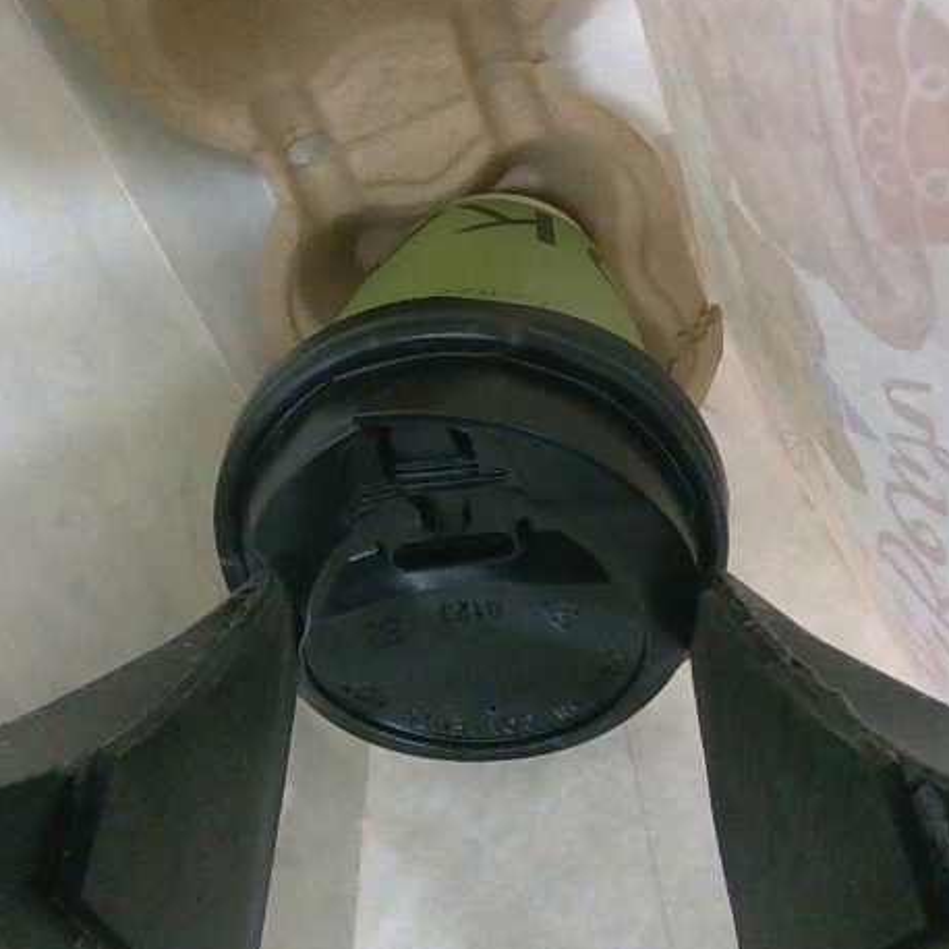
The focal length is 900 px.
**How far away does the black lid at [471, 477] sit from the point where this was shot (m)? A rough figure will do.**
0.13

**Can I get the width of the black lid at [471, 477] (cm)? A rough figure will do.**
8

